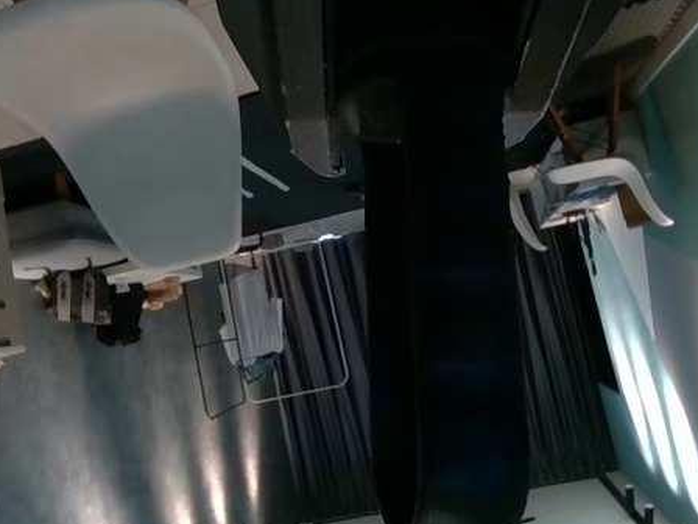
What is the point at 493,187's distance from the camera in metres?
0.063

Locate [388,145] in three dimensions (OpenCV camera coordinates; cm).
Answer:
(0.5, -1.3, 7.1)

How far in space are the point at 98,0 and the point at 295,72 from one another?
823mm

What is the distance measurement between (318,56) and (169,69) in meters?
0.948

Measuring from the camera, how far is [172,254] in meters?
1.098

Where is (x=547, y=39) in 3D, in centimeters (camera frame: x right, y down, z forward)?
(2.2, -2.5, 7.0)

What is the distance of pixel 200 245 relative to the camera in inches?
43.10

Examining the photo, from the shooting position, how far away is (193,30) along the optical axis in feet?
2.802

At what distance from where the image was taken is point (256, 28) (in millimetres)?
68

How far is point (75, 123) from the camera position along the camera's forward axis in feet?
3.206

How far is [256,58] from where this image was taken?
7.3 cm

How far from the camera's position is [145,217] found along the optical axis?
1.069 m

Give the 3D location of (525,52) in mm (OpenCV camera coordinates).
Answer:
(20, -24, 70)

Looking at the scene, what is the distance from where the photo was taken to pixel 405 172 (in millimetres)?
64
